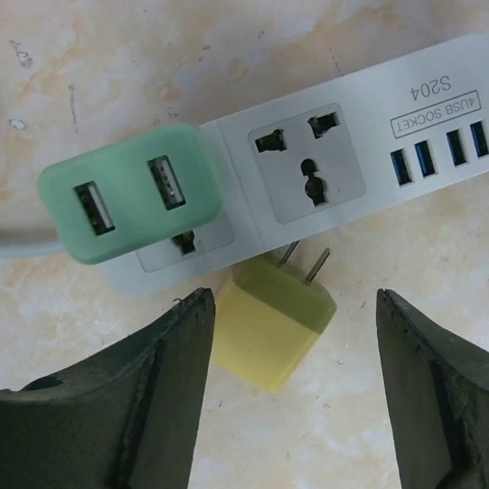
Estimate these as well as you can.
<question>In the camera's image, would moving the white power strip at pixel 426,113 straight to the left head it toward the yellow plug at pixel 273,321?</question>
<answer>yes</answer>
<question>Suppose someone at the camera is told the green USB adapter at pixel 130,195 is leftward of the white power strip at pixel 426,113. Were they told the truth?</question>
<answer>yes</answer>
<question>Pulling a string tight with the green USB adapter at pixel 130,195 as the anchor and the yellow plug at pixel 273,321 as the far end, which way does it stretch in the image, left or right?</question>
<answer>right</answer>
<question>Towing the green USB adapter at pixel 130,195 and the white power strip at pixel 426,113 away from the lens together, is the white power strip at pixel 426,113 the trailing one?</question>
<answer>no</answer>
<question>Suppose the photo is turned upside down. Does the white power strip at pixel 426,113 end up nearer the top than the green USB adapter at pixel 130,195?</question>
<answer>no</answer>
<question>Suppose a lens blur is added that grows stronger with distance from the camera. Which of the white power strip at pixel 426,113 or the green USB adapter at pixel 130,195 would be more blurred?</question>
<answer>the white power strip</answer>
